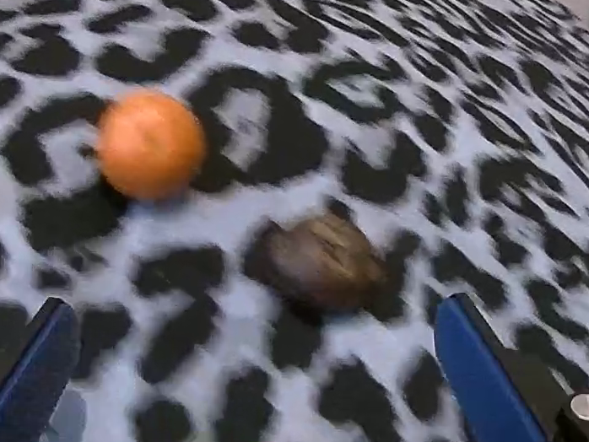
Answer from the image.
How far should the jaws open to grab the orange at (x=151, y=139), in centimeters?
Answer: 4.0 centimeters
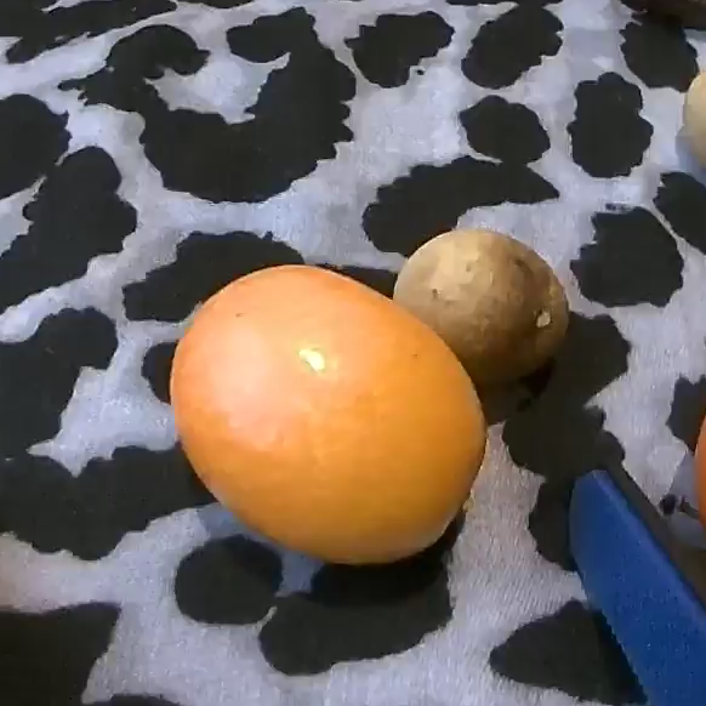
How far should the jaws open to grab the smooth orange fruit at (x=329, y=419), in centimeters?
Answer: 4.4 centimeters
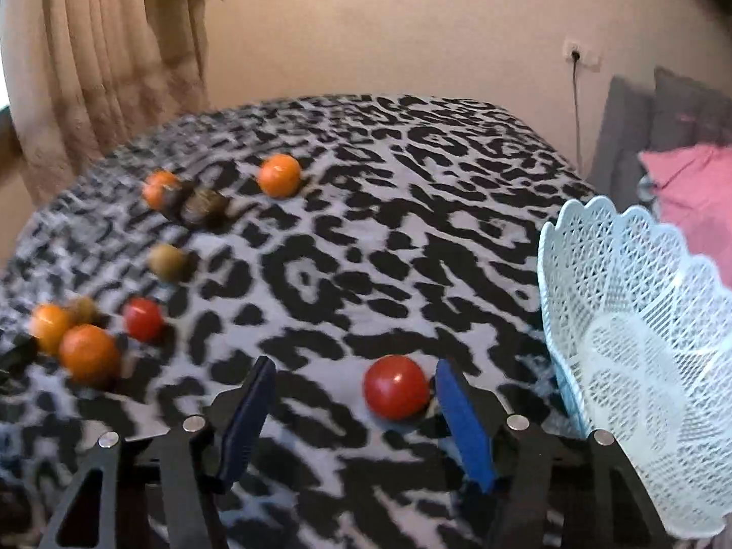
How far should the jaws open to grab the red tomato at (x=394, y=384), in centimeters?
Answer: 2.8 centimeters
